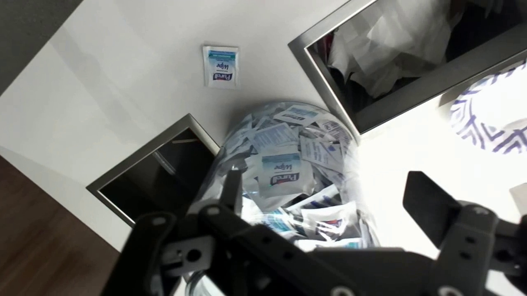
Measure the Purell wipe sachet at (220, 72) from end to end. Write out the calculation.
True span ≈ 5.7 cm
Endpoints: (220, 47), (220, 88)
Apparent span = 88 - 47 = 41 px
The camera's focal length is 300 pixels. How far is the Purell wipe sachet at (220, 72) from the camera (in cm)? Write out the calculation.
Distance from the camera = focal length · true span / apparent span = 300 · 5.7 / 41 = 41.7 cm
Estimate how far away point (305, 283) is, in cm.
7.1
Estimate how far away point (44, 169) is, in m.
0.57
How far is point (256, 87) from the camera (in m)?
0.43
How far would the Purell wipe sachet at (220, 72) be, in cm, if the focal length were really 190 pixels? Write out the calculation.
Distance from the camera = focal length · true span / apparent span = 190 · 5.7 / 41 = 26.4 cm
